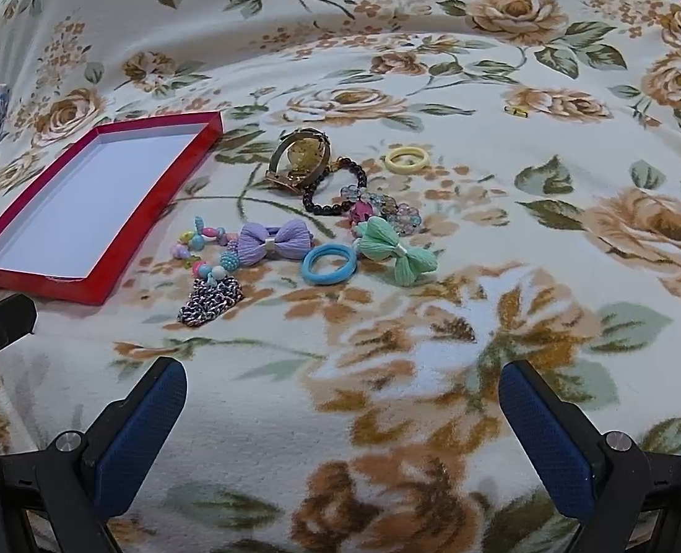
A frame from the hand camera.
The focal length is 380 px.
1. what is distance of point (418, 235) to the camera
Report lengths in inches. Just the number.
10.1
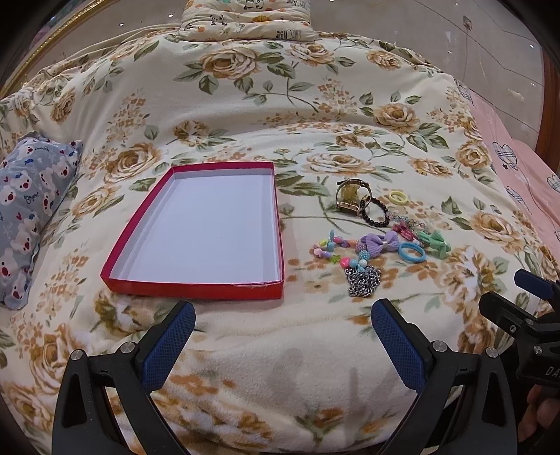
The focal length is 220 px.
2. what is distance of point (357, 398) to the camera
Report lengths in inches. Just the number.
4.9
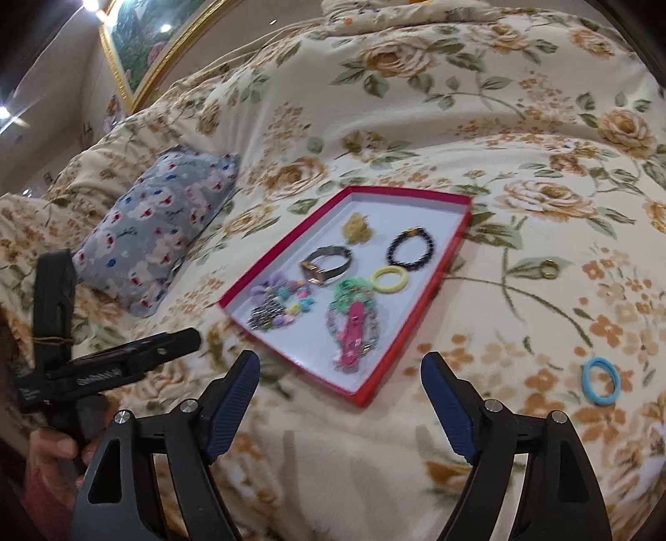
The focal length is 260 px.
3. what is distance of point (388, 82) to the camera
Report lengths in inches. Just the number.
16.9
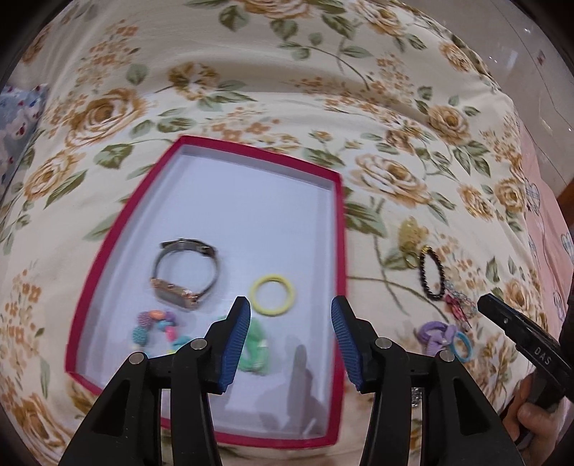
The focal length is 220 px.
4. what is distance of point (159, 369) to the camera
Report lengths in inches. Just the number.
2.5
